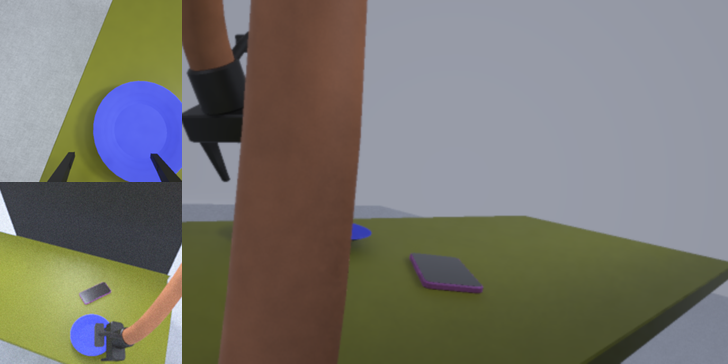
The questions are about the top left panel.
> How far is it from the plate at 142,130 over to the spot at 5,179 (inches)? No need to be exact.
38
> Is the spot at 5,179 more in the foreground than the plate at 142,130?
No.
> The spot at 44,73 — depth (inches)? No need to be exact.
42
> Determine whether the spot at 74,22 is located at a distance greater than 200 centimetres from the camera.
No.
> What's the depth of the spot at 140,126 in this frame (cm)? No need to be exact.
24
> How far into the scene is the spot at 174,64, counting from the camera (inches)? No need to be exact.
12
